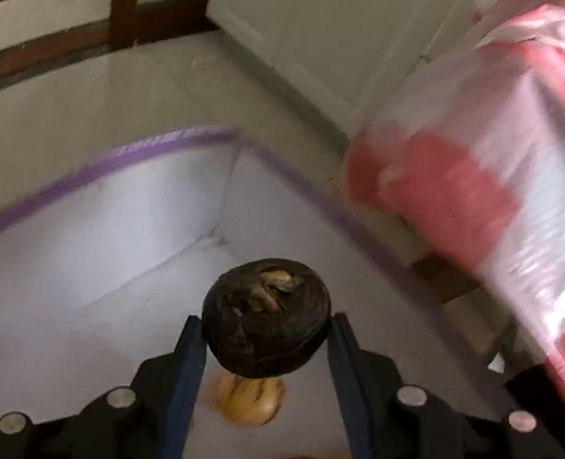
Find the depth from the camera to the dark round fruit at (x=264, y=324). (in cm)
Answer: Roughly 11 cm.
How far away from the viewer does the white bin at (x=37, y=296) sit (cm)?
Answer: 19 cm from the camera.
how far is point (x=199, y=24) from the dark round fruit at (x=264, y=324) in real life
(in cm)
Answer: roughly 149 cm
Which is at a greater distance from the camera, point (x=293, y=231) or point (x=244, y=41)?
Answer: That would be point (x=244, y=41).
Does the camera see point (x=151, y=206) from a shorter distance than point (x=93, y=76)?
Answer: yes
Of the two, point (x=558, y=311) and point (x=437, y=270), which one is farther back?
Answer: Point (x=437, y=270) is the more distant one.
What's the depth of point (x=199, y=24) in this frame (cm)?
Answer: 130 cm from the camera.
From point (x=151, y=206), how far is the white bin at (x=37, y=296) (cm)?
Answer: 9 cm
